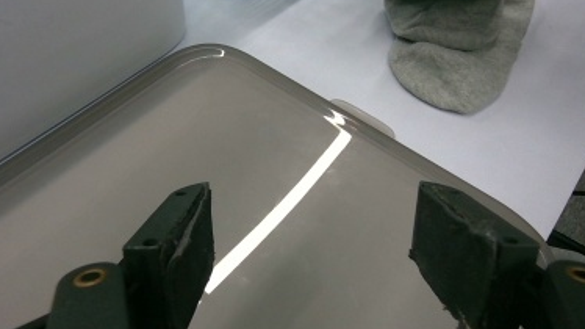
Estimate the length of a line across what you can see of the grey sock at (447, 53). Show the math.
Real span ≈ 9.0 cm
Edges: (390, 53), (518, 53)
Apparent span = 518 − 390 = 128 px
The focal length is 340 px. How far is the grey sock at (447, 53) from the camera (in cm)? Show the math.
Distance = focal length × real span / apparent span = 340 × 9.0 / 128 = 23.9 cm
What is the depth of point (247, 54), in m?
0.223
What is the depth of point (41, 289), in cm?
14.1
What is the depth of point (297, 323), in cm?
13.8
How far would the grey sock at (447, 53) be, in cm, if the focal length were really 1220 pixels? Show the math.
Distance = focal length × real span / apparent span = 1220 × 9.0 / 128 = 85.8 cm
